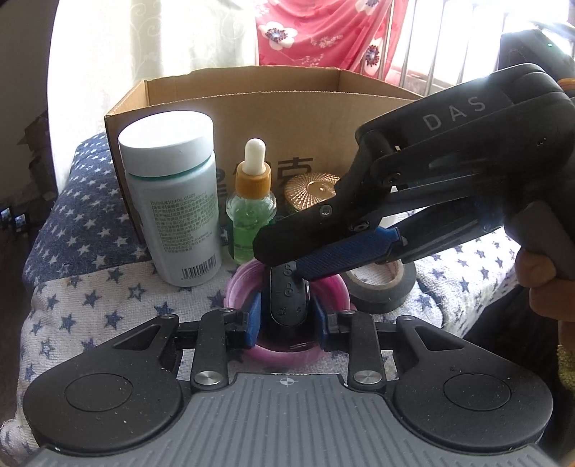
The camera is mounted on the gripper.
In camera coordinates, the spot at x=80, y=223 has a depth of 7.6 inches.
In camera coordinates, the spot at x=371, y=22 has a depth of 35.5 inches.
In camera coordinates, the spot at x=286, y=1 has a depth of 43.6 inches.
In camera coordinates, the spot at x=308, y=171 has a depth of 9.4 inches.
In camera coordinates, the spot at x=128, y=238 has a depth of 7.2 inches.
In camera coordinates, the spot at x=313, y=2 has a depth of 41.9 inches.
